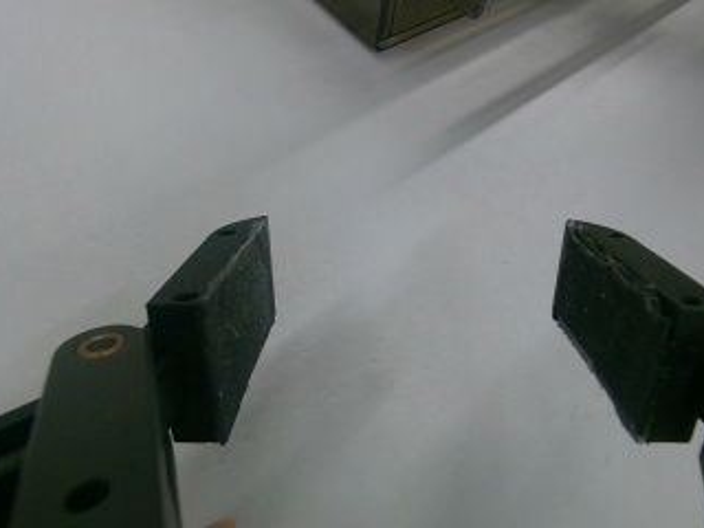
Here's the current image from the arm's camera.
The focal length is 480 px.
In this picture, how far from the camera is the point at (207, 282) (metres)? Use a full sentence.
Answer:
The camera sees the point at (207, 282) at a depth of 0.077 m.
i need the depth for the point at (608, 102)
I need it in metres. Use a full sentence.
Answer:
The point at (608, 102) has a depth from the camera of 0.198 m.
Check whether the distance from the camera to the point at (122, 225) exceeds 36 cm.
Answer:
No.
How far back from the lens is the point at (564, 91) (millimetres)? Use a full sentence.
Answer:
The depth of the point at (564, 91) is 198 mm.
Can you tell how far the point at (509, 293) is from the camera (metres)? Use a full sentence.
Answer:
In this image, the depth of the point at (509, 293) is roughly 0.147 m.
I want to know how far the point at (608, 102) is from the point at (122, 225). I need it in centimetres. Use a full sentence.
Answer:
The segment joining the point at (608, 102) and the point at (122, 225) has a length of 19.5 cm.
